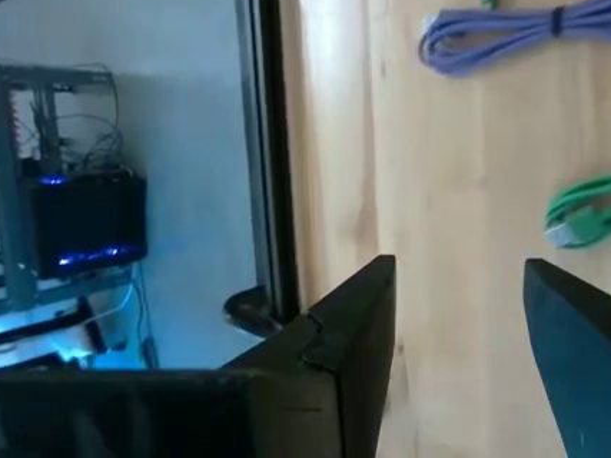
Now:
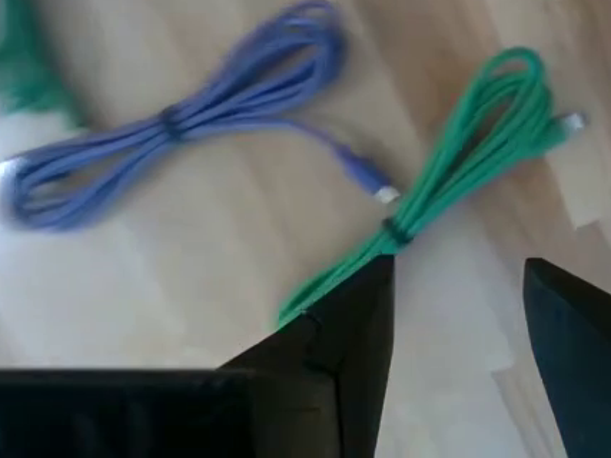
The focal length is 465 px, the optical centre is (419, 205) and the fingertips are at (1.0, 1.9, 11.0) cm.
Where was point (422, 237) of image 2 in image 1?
out of view
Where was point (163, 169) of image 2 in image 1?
[532, 53]
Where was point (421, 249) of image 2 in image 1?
out of view
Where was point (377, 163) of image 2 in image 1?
out of view
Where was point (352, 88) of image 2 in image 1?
out of view
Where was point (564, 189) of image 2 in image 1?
out of view
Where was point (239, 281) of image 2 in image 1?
[543, 156]
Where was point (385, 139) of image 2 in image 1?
out of view
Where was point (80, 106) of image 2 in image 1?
out of view
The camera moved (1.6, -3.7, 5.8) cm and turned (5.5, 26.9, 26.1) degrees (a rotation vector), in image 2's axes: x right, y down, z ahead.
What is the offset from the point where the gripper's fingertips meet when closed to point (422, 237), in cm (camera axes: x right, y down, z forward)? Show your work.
In image 1: out of view, so can't triangulate
Estimated depth ≈ 19.7 cm
Right of the camera = (x - centre x) × depth / focal length = (422 - 419) × 19.7 / 465 = 0.1 cm
Down from the camera = (y - centre y) × depth / focal length = (237 - 205) × 19.7 / 465 = 1.4 cm
From the fingertips = (right, down, depth) - fingertips = (0.1, 1.4, 19.7) - (1.0, 1.9, 11.0) = (-0.9, -0.5, 8.7) cm
Is that point where the fingertips would close? no
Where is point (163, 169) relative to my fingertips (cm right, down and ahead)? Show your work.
In image 1: (532, 53)
Lens distortion: small
With the camera's turn undone = (532, 53) rotated by (-5.5, -26.9, -26.1) degrees = (247, 113)
Disparity in x = 247 - 163 = 84 px
Pixels from centre = 247 - 419 = -172 px
Depth = (focal length × move right - pixels from centre × move ahead) / disparity = (465 × 1.6 - (-172) × 5.8) / 84 = (744 - (-997.6)) / 84 = 1741.6 / 84 = 20.7 cm
Right of the camera = (x - centre x) × depth / focal length = (163 - 419) × 20.7 / 465 = -11.4 cm
Down from the camera = (y - centre y) × depth / focal length = (169 - 205) × 20.7 / 465 = -1.6 cm
From the fingertips = (right, down, depth) - fingertips = (-11.4, -1.6, 20.7) - (1.0, 1.9, 11.0) = (-12.4, -3.5, 9.7) cm
Is that point where the fingertips would close? no
